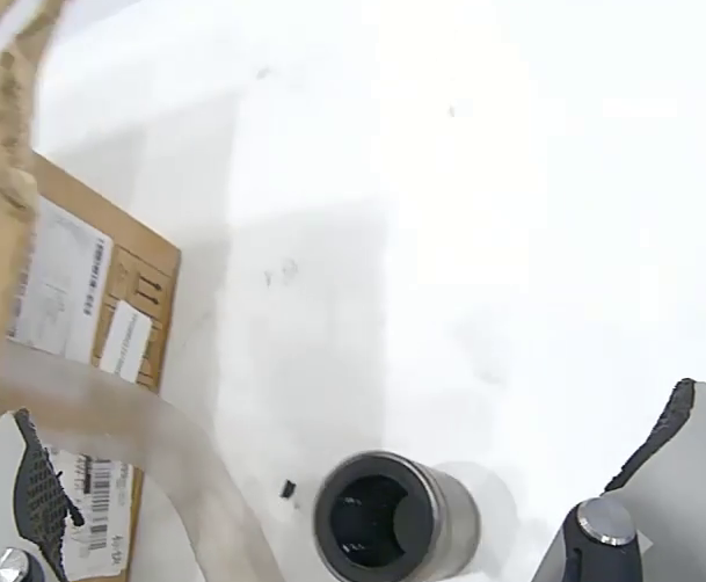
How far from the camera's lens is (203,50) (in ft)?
1.54

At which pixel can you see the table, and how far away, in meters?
[567,171], 0.295 meters

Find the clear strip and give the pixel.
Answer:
[217,507]

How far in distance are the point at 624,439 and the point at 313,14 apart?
1.176ft

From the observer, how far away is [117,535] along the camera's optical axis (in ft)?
1.03

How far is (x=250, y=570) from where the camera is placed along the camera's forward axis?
0.28 meters

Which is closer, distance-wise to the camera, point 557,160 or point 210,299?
point 557,160

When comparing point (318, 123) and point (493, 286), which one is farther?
point (318, 123)

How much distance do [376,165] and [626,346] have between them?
182 mm

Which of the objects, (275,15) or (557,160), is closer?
(557,160)

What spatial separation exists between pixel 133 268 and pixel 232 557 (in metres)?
0.19

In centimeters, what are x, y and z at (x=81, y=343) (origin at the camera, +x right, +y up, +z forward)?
(-15.7, -3.1, 31.4)

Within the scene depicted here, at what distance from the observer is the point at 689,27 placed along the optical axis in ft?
0.97

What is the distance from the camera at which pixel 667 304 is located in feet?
0.82

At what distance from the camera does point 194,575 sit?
301mm

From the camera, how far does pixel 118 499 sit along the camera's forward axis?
0.32 metres

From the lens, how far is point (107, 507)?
0.31 m

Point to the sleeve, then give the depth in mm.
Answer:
(394,521), 231 mm

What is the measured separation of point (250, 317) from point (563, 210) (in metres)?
0.19

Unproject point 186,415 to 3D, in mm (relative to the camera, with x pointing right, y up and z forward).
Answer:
(-110, -80, 347)
